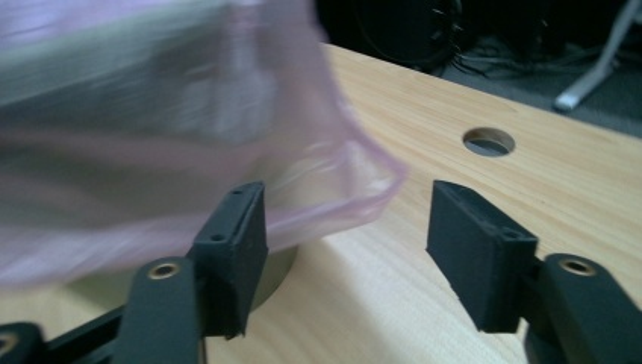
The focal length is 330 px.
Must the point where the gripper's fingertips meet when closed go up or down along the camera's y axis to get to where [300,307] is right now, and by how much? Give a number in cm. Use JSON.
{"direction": "down", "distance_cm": 7.9}

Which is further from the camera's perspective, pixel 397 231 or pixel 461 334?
pixel 397 231

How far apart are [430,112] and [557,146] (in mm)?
129

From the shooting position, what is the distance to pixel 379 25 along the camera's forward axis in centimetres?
151.0

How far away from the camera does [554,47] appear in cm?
157.3

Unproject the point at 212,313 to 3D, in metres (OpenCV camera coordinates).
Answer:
(-0.024, 0.029, 0.073)

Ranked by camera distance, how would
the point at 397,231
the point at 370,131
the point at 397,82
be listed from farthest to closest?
the point at 397,82 → the point at 370,131 → the point at 397,231

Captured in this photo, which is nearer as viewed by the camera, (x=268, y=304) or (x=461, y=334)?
(x=461, y=334)

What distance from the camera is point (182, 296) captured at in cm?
5.8

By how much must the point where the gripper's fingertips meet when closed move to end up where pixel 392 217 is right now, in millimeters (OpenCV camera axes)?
(53, 21, 166)

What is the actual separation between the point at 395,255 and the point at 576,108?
1545mm

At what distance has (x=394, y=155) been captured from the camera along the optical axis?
33.2 cm

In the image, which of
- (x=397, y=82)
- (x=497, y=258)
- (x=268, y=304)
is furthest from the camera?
(x=397, y=82)

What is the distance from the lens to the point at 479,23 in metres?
1.803

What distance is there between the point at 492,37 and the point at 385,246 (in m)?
2.026

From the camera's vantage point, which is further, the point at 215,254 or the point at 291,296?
the point at 291,296

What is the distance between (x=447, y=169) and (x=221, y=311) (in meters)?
0.280

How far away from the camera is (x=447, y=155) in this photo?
0.324 metres

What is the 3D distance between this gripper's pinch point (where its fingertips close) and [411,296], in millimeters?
146

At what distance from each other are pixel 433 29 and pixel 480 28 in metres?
0.471

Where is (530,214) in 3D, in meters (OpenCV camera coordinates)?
(0.170, 0.025, 0.263)

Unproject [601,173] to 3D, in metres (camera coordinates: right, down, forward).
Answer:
(0.247, -0.008, 0.285)

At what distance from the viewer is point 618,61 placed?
149.1 centimetres

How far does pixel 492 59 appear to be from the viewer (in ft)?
5.593

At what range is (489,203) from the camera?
8.4cm

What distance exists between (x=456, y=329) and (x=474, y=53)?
6.374 feet

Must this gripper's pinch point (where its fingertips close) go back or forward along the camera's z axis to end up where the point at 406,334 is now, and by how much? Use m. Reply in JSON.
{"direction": "forward", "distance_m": 0.098}
